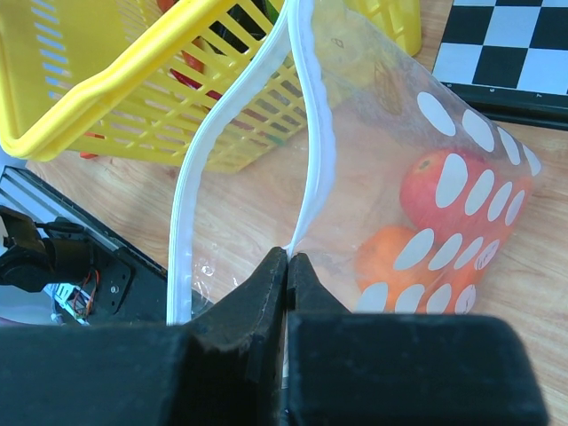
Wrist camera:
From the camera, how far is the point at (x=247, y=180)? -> 0.463m or so.
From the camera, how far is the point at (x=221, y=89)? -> 0.293m or so.
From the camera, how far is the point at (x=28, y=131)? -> 0.254m or so.
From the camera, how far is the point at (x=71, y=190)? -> 0.632m or so.
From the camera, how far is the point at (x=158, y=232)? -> 0.523m or so.
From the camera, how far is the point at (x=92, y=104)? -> 0.239m or so.
